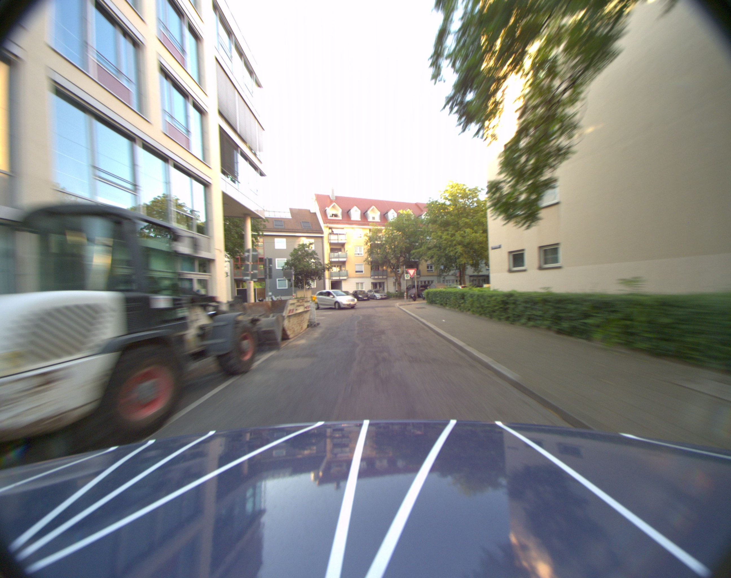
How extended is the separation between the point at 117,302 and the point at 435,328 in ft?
30.3

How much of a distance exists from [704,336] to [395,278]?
4049 centimetres

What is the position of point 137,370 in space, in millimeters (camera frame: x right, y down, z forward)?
(-2513, 858, 2809)

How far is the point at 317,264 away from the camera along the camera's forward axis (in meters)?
34.1

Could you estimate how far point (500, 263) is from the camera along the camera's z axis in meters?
13.9

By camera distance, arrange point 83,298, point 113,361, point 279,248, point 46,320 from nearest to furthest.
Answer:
point 46,320
point 113,361
point 83,298
point 279,248

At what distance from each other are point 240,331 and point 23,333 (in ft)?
9.68

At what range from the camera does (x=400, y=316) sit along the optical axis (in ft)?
49.6

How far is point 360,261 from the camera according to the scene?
41038 mm

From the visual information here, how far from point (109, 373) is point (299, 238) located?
37414mm

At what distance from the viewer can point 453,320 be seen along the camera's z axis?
11.9 m

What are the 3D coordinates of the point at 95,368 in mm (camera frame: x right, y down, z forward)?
(-2583, 725, 2441)

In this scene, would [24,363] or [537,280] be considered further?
[537,280]

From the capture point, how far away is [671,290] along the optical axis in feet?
26.3

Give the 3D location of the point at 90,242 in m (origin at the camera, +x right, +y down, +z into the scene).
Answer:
(-3.60, -0.64, 3.34)

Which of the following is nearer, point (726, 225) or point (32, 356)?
point (32, 356)

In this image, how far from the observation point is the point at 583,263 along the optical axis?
10.2 meters

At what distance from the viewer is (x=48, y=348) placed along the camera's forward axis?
214 cm

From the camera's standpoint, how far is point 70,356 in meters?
2.32

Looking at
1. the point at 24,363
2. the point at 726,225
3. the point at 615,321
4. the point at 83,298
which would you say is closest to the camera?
the point at 24,363

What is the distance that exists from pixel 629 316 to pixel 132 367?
756 cm

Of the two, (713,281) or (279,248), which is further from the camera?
(279,248)

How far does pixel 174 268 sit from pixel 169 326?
2.78 feet
